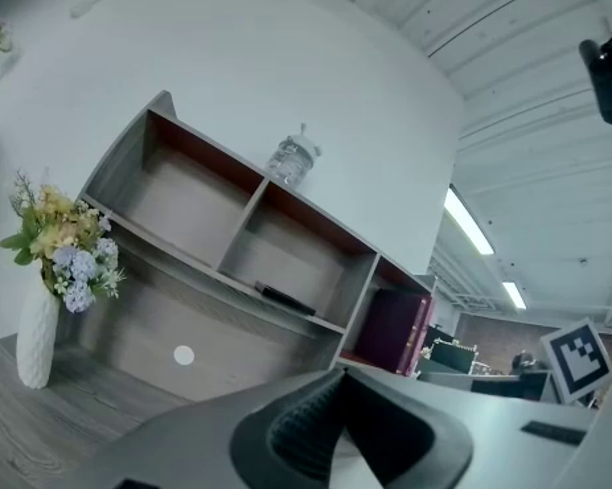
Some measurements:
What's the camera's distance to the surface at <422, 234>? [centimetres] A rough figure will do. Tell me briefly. Measured from the camera, the surface at <422, 234> is 72 centimetres away.
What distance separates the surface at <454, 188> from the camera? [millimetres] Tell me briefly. From where the picture was taken, the surface at <454, 188> is about 1473 millimetres away.
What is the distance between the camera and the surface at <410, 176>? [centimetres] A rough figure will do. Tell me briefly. Measured from the camera, the surface at <410, 176> is 74 centimetres away.
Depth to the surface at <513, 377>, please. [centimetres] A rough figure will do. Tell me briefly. Looking through the camera, the surface at <513, 377> is about 9 centimetres away.
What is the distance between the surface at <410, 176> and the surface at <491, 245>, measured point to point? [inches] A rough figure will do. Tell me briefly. The distance from the surface at <410, 176> to the surface at <491, 245> is 76 inches.
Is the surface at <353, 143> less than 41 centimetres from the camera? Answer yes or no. no
